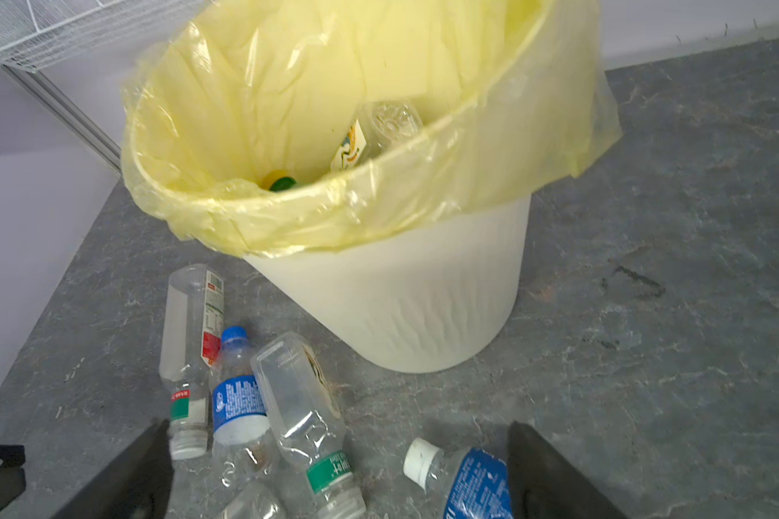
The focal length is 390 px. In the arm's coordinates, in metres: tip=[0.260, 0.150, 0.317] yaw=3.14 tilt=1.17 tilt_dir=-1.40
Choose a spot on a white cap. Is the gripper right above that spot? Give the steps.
White cap: at (421, 452)
Where the gripper would land: (464, 514)
Offset right in the picture ≈ -0.027 m
Offset up in the picture ≈ 0.042 m
Picture right, in the arm's axes = (cos(yaw), sin(yaw)) = (cos(3.14), sin(3.14)) = (-1.000, 0.002)
Picture up, in the arm's axes = (-sin(yaw), cos(yaw)) = (-0.002, -1.000)
Move = offset right × picture right + offset up × picture up = -0.027 × (-1.000, 0.002) + 0.042 × (-0.002, -1.000) = (0.027, -0.042) m
Target = tip + move = (0.260, 0.150) + (0.027, -0.042) = (0.287, 0.108) m
Distance to move = √(0.027² + (-0.042)²) = 0.050 m
Lined up (within 0.02 m)? 0.050 ≥ 0.02, so no
